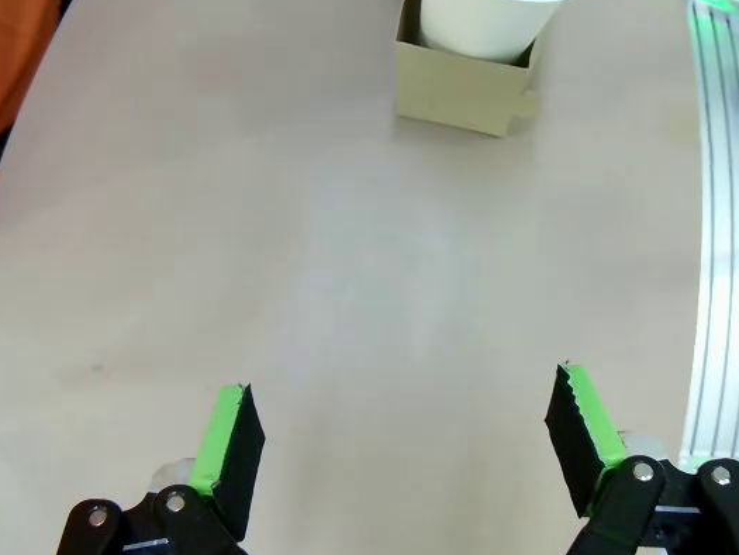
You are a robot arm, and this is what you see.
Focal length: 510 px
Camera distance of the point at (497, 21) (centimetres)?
22.8 cm
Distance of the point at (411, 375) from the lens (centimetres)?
33.4 cm
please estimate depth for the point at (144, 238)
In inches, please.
14.2 in
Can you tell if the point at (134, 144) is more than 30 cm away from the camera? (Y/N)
Y
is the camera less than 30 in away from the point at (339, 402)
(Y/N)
Y
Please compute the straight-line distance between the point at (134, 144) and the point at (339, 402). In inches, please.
10.2 in
